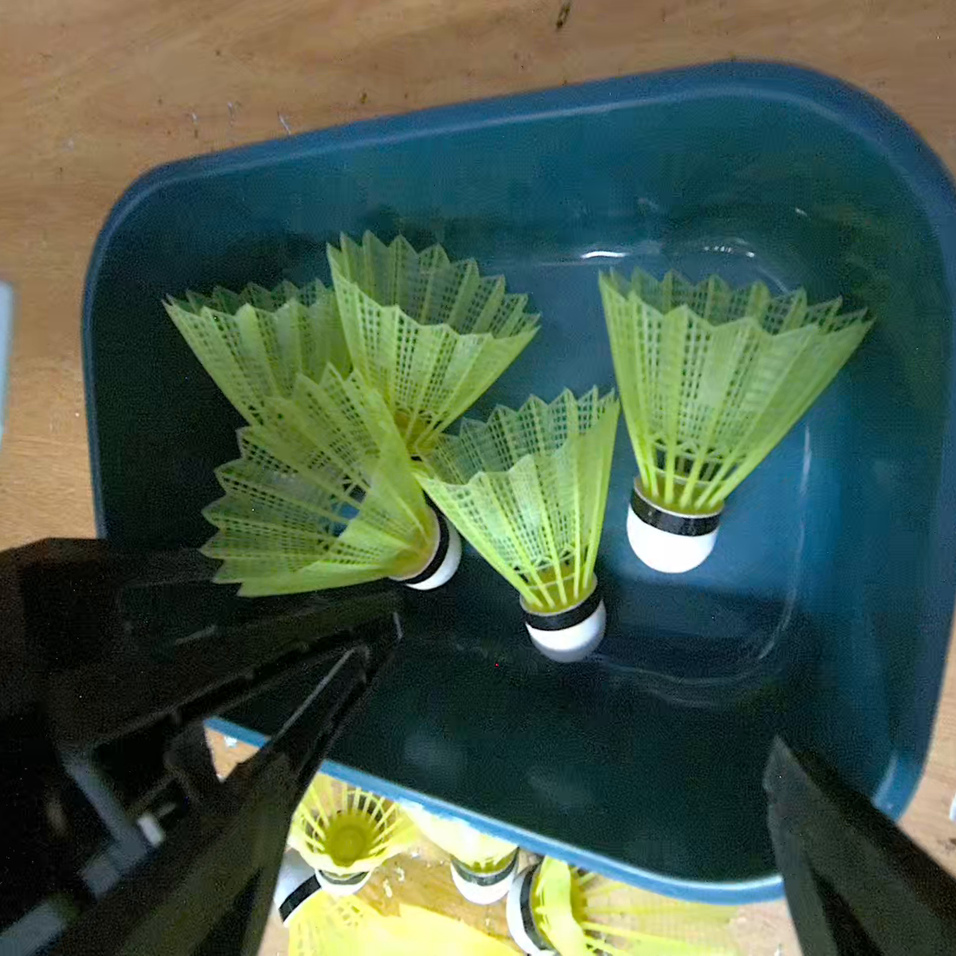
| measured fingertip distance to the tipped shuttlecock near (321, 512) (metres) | 0.102 |
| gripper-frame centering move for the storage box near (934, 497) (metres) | right by 0.075, up by 0.042 |
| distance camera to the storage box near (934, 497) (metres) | 0.095 |
